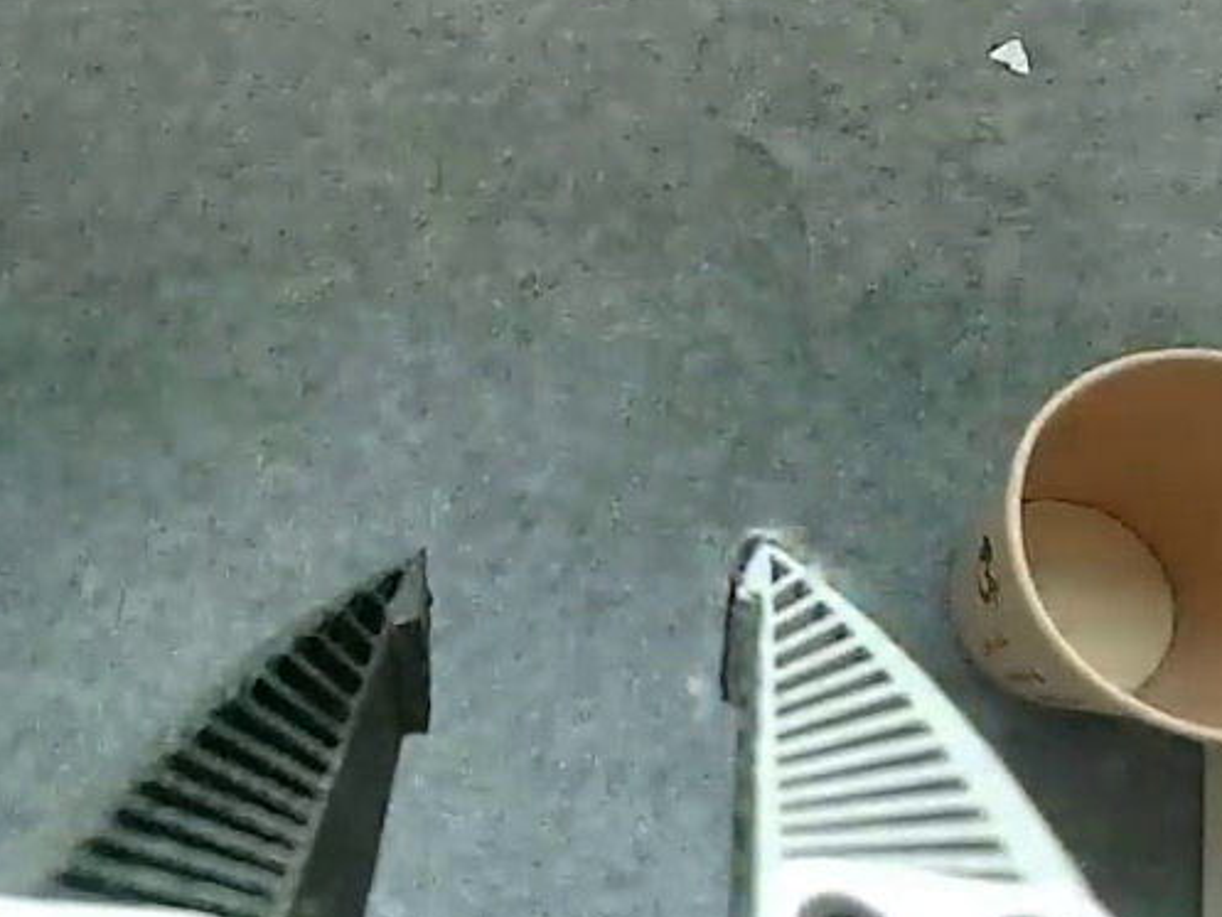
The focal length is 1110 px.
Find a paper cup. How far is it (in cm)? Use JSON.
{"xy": [1117, 574], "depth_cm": 28.3}
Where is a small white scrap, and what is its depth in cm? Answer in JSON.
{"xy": [1014, 52], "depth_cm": 32.7}
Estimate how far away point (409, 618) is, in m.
0.124
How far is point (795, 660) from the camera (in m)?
0.106
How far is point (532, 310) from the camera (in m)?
0.324
